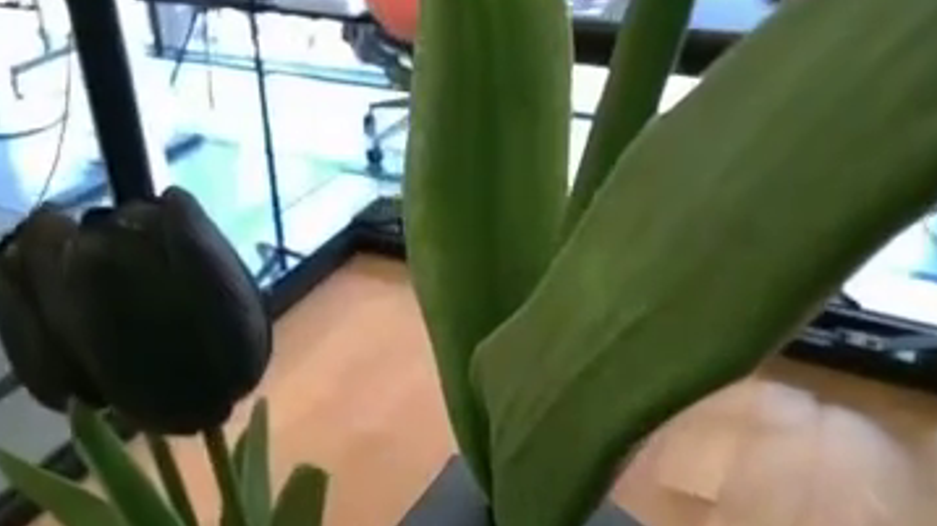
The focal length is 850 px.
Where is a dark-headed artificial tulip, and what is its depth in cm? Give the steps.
Position in the image: (163, 291)
Edges: (136, 201), (199, 430)
Span in the image = √((199 - 136)² + (430 - 201)²) = 238 px
Actual span ≈ 4.3 cm
Depth = focal length · actual span / span in the image = 850 · 4.3 / 238 = 15.4 cm
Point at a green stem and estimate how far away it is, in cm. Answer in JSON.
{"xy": [671, 17], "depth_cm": 8.6}
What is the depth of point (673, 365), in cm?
7.3
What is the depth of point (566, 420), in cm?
8.0
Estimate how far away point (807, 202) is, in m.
0.06
